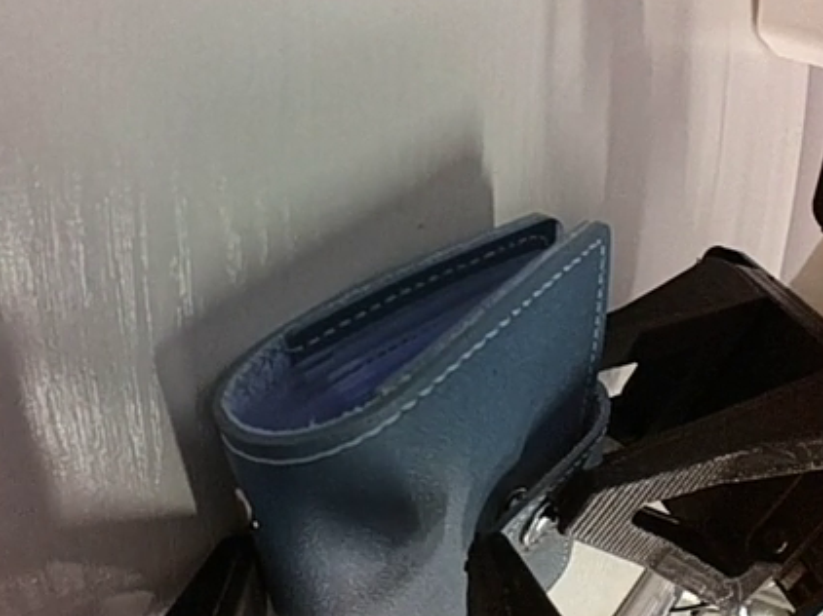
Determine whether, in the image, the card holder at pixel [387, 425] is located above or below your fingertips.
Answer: above
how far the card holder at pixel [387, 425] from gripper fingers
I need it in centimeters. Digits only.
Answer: 3.4
